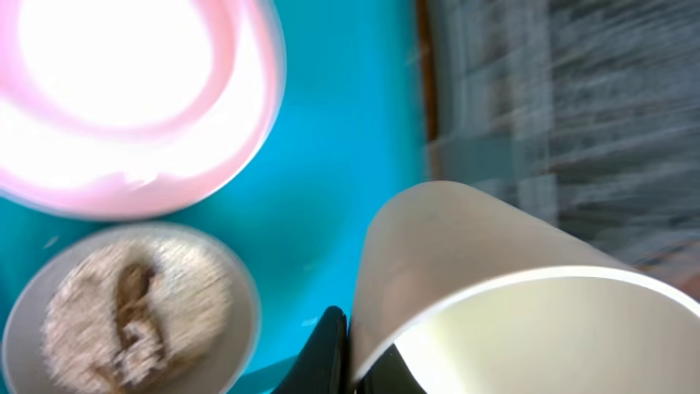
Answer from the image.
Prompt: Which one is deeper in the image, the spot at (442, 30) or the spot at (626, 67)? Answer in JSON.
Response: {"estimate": "spot at (626, 67)"}

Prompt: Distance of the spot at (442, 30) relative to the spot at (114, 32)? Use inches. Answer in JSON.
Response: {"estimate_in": 9.1}

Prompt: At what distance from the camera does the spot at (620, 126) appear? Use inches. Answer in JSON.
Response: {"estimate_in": 16.8}

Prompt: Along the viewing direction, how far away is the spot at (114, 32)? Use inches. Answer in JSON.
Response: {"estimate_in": 8.1}

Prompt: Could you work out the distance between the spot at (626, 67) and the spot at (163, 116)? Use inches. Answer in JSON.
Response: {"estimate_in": 19.6}

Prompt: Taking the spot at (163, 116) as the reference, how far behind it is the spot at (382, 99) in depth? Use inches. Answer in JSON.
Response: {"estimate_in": 3.3}

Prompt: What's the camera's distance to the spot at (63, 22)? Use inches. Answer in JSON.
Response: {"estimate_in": 7.7}

